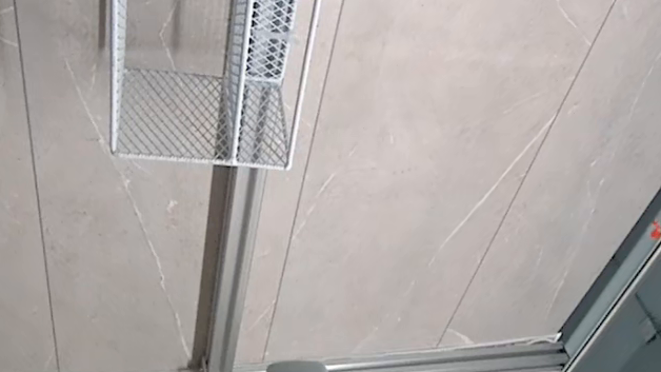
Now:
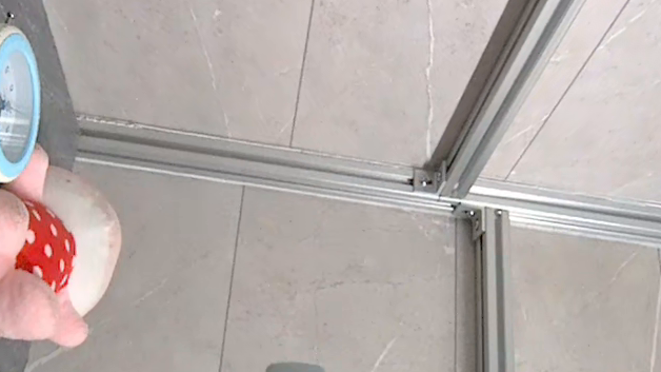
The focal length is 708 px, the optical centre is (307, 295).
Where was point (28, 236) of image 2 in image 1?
out of view
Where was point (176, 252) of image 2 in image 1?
out of view
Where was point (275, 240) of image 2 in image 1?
out of view
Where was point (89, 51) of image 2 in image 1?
out of view
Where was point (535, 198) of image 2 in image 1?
hidden
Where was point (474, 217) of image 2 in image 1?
out of view
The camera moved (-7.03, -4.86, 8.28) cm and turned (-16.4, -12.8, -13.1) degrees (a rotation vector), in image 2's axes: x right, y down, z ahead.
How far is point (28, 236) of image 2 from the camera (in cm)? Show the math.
In image 1: out of view, so can't triangulate
Depth: about 45.8 cm
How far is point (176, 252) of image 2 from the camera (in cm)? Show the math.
In image 1: out of view, so can't triangulate
Depth: about 77.7 cm
